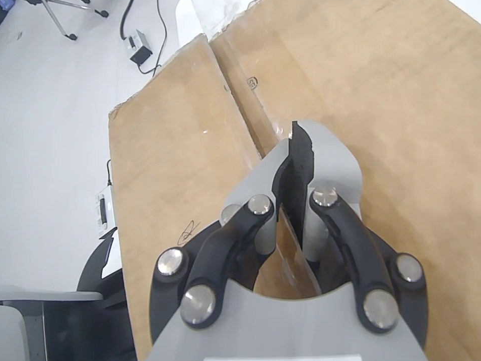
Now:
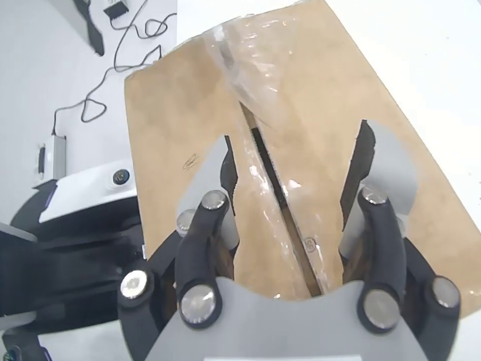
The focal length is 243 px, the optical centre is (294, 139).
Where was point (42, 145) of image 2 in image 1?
[101, 197]
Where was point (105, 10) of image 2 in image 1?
[131, 58]
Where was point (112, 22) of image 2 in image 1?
[140, 68]
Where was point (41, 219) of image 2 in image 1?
[103, 275]
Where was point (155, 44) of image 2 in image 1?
hidden
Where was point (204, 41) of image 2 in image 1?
[178, 58]
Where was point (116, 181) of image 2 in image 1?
hidden
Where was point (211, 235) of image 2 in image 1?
on the gripper
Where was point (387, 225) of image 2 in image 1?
on the gripper
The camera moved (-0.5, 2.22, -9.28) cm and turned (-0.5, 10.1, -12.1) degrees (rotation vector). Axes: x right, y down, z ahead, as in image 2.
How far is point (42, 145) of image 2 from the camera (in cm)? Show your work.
Match in image 1: (101, 197)
Lens distortion: too large to triangulate
Depth by eye ~ 109.6 cm
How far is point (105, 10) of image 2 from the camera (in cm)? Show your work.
Match in image 1: (131, 58)
Lens distortion: too large to triangulate
Depth by eye ~ 142.3 cm
